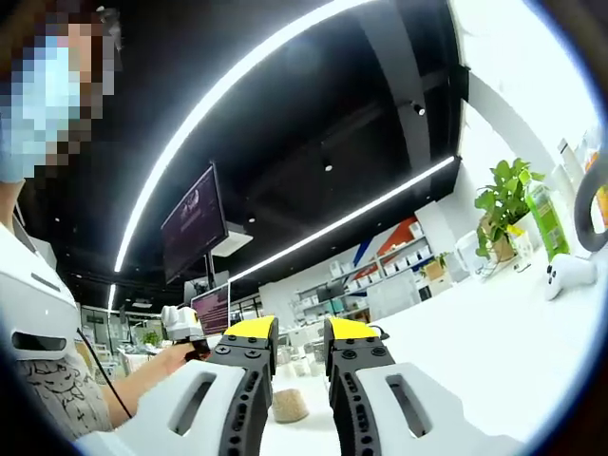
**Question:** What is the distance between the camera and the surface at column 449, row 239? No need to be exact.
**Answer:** It's about 4.1 m away.

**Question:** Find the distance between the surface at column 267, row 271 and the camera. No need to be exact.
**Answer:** Somewhere near 5.7 m.

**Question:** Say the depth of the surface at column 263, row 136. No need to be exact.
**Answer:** Depth: 2.3 m.

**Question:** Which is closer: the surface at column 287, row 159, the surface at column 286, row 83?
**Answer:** The closer one is the surface at column 286, row 83.

